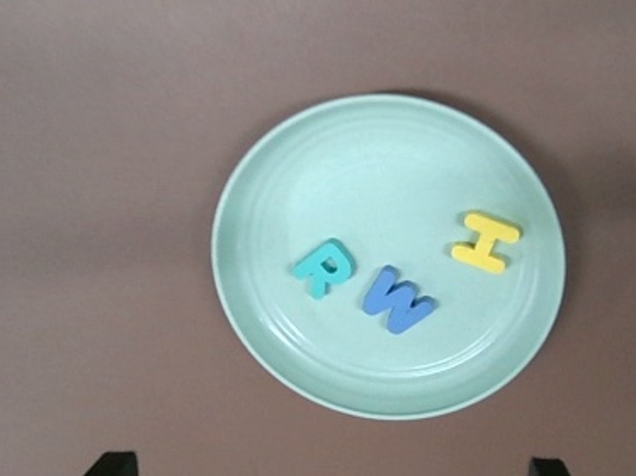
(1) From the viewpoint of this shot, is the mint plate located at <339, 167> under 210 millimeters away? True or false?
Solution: False.
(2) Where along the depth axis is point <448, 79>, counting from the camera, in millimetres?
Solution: 352 millimeters.
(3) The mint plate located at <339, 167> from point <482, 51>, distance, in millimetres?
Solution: 101 millimeters.
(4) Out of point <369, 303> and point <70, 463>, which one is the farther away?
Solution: Point <70, 463>.
